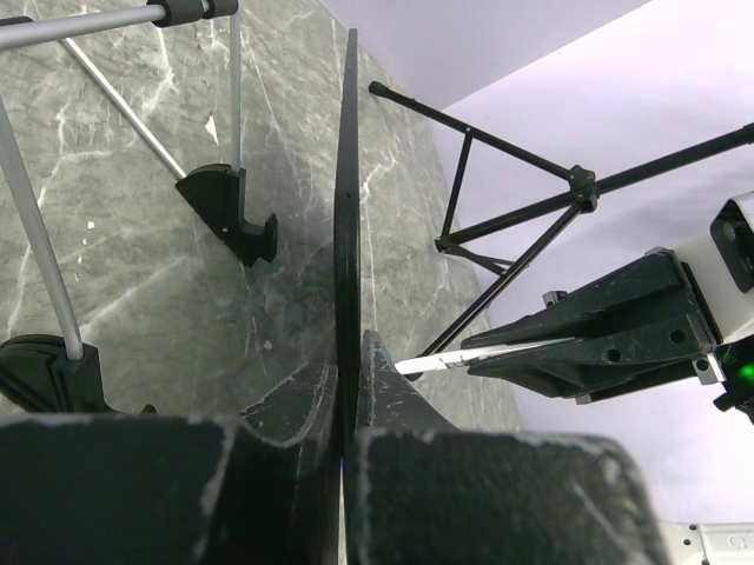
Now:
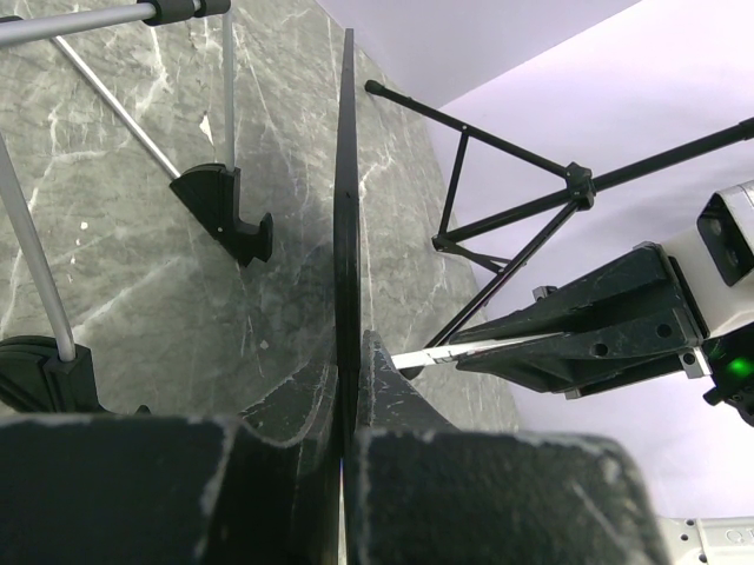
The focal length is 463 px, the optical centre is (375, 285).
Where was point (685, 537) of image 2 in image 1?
[687, 541]
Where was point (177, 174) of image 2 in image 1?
[183, 175]
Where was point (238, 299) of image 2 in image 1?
[242, 299]
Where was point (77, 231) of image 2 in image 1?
[83, 230]
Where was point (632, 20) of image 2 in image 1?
[636, 23]
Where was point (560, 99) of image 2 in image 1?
[563, 101]
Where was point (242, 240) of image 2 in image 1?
[246, 241]
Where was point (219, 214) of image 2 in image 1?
[224, 215]
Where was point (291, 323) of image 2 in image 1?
[295, 323]
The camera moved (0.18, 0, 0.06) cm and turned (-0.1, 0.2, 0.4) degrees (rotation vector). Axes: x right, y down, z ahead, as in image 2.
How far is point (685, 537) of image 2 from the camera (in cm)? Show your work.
Match in image 1: (687, 541)
Lens distortion: small
Corrected for the turn = (687, 541) rotated by (0.1, -0.2, -0.4) degrees = (686, 537)
Parallax in x = 686 − 685 = 1 px, too small to triangulate
Estimated depth ≈ 46.2 cm
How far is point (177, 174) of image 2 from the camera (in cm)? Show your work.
Match in image 1: (183, 175)
Lens distortion: small
Corrected for the turn = (183, 175) rotated by (0.1, -0.2, -0.4) degrees = (180, 175)
Parallax in x = 180 − 177 = 3 px, too small to triangulate
Estimated depth ≈ 28.7 cm
